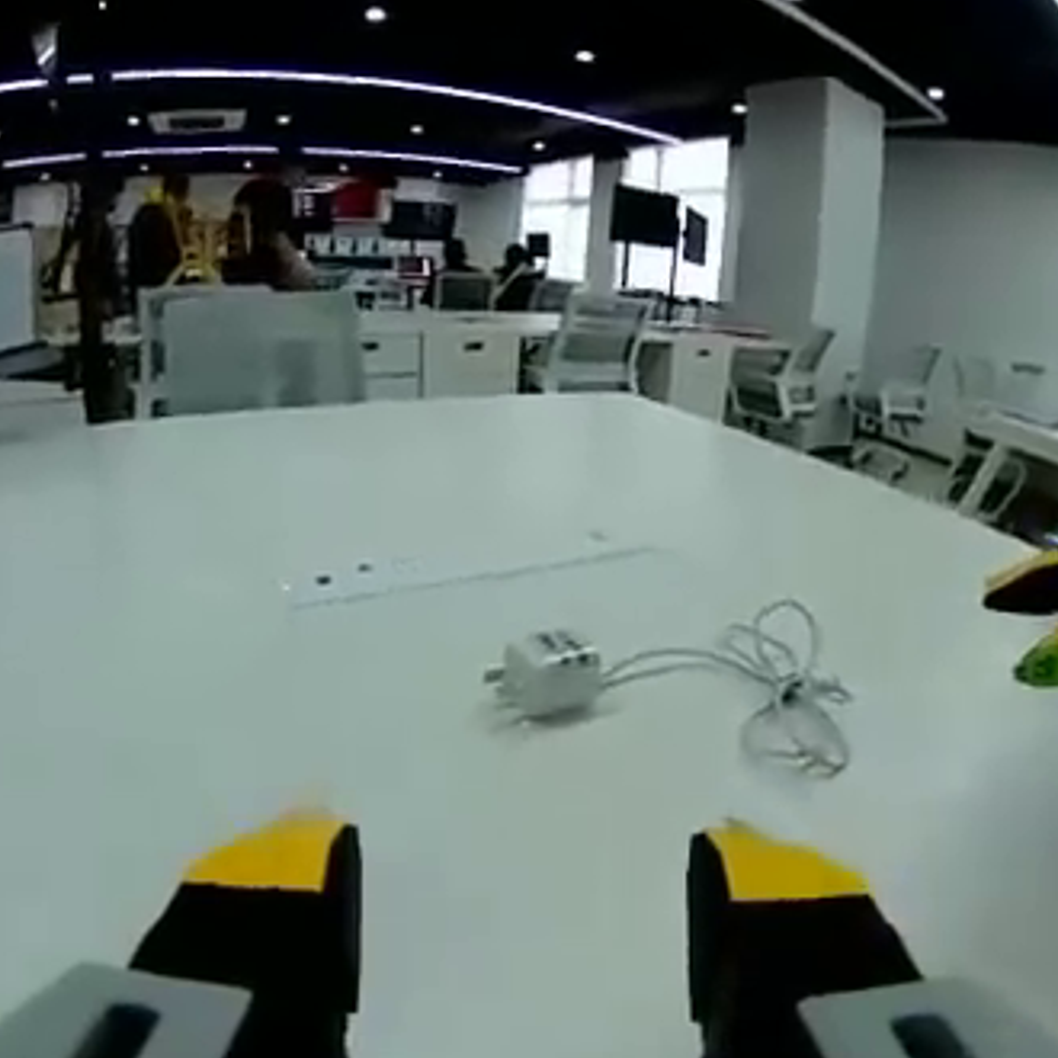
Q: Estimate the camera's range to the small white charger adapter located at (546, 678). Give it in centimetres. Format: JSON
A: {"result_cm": 32}
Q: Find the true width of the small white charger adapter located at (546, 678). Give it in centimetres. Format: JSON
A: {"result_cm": 5}
